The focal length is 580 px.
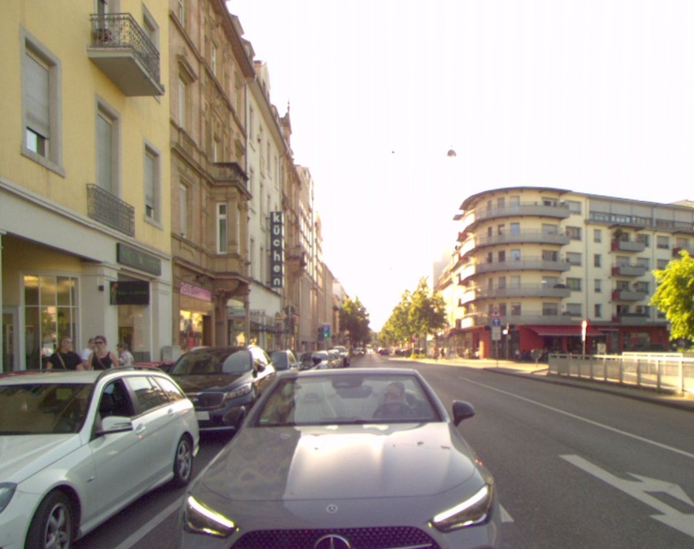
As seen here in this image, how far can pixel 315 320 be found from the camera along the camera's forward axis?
2692 inches

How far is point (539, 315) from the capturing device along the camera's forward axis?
193ft

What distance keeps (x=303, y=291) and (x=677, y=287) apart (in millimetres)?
31659

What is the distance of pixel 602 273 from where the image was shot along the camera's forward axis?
2529 inches

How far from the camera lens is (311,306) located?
61740 mm

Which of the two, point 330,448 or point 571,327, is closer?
point 330,448

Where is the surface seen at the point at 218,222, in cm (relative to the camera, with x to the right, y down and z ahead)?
(-523, -202, 2477)

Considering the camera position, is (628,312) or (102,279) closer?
(102,279)

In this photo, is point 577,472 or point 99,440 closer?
point 99,440

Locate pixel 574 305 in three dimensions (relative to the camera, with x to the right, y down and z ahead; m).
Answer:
(25.20, 3.52, 62.54)

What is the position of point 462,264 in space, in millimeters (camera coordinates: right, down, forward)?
(15965, -1106, 78880)

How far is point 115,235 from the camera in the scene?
605 inches

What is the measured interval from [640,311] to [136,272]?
6281 cm

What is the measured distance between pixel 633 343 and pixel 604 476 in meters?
66.0

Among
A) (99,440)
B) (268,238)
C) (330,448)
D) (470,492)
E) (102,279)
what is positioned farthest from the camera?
(268,238)

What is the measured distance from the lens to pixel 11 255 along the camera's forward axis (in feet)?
45.7

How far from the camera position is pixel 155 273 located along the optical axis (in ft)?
58.7

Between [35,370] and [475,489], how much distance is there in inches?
610

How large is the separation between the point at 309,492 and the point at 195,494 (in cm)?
80

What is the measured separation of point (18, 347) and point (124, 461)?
33.6 feet

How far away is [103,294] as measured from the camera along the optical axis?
1467 cm

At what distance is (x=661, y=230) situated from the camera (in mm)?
68140

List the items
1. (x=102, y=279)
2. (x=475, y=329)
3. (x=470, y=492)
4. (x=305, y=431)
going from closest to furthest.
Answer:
(x=470, y=492), (x=305, y=431), (x=102, y=279), (x=475, y=329)
